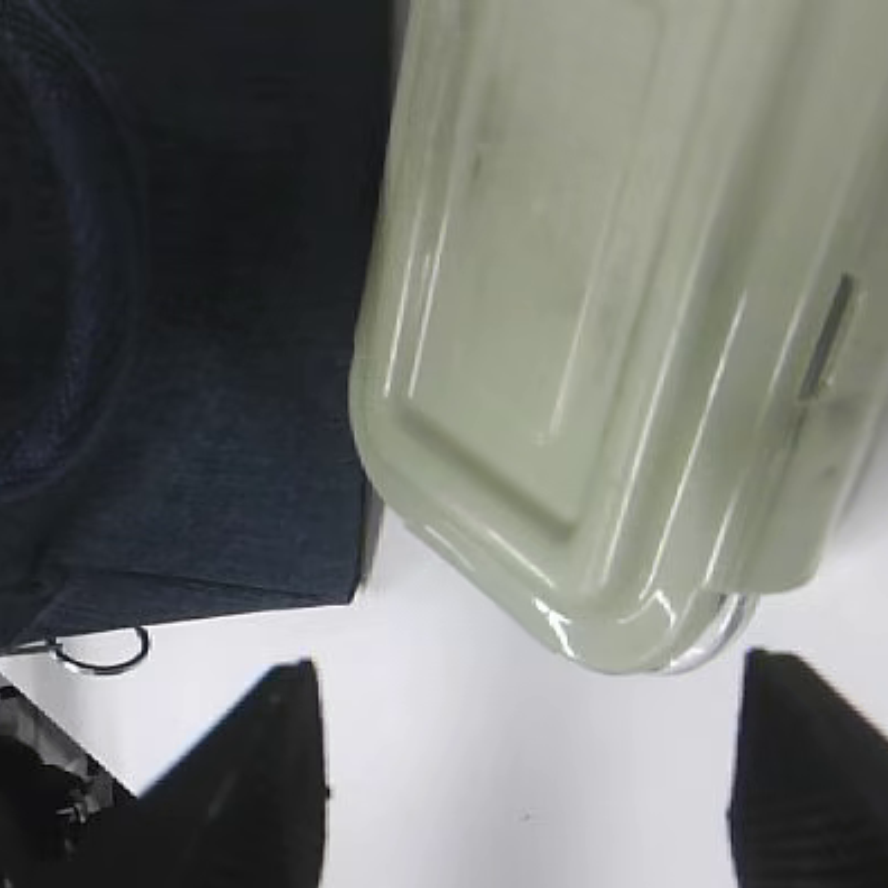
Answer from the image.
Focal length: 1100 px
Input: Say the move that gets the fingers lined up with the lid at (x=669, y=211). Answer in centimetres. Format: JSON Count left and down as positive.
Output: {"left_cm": -2.3, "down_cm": -4.4}
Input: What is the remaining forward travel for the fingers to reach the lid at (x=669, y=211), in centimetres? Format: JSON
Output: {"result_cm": 6.9}
